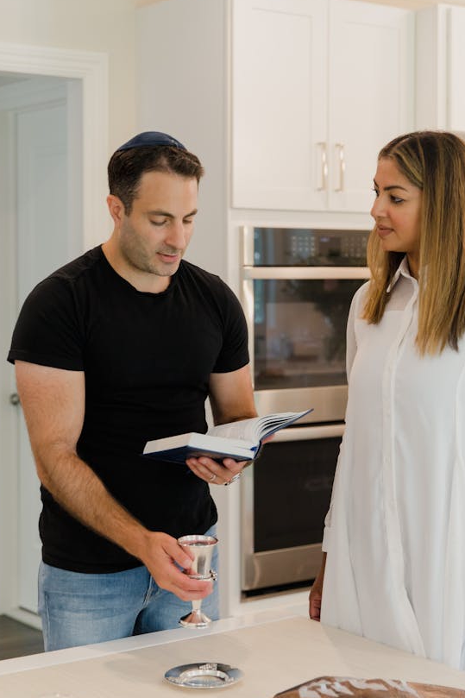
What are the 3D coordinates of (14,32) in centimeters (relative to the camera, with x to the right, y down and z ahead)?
(-69, -101, 376)

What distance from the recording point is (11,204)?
4.73m

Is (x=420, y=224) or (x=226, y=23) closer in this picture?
(x=420, y=224)

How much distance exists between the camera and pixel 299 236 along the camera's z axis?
3775mm

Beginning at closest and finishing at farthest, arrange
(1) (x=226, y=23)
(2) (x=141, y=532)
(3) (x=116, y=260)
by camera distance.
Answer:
(2) (x=141, y=532) < (3) (x=116, y=260) < (1) (x=226, y=23)

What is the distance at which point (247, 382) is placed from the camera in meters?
2.32

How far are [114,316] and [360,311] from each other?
469 millimetres

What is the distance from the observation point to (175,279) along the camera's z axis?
7.29 ft

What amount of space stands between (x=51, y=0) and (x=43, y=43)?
5.7 inches

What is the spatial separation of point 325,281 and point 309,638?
216 cm

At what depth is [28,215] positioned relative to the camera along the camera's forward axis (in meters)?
4.67

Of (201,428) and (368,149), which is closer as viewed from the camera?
(201,428)

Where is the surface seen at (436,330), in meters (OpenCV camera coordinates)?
(0.35, -0.03, 2.00)

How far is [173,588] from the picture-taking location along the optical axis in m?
1.67

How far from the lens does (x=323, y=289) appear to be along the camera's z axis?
12.6 ft

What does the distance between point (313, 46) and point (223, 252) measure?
74 cm

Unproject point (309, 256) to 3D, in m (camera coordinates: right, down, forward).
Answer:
(0.25, -0.30, 3.80)

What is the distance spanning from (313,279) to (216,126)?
0.58 metres

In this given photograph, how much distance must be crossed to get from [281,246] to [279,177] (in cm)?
22

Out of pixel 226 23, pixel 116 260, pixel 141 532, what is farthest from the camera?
pixel 226 23

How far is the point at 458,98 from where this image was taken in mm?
4052

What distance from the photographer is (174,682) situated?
5.14 ft

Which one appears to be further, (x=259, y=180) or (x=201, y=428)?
(x=259, y=180)
